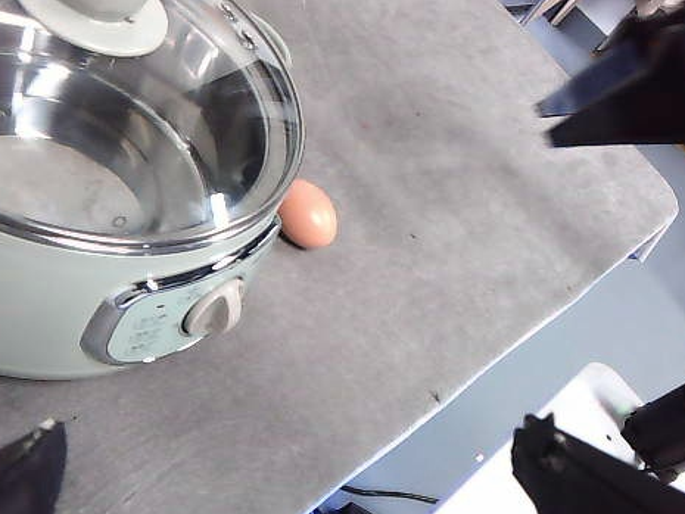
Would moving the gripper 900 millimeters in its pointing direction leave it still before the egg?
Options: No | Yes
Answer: No
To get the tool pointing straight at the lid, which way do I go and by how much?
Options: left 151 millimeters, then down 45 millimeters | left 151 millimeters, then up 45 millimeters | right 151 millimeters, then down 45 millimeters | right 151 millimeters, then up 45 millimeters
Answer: left 151 millimeters, then up 45 millimeters
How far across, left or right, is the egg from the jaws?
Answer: Right 14 millimeters
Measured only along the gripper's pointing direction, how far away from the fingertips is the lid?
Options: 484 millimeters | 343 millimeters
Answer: 343 millimeters
